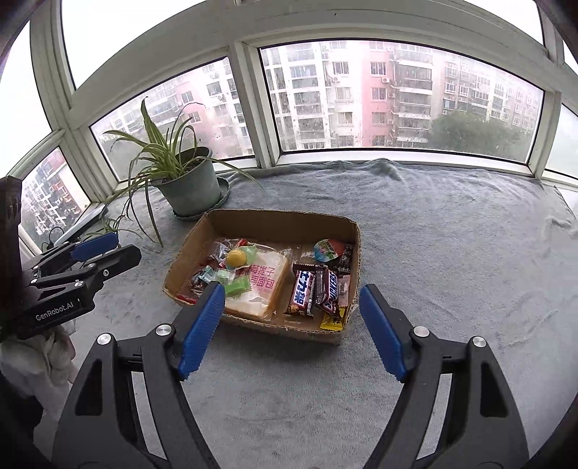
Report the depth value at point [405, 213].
About 37.9cm.
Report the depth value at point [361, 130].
About 49.2cm.
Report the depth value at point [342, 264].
About 31.6cm.
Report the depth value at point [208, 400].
About 21.1cm.
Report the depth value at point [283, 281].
About 30.2cm.
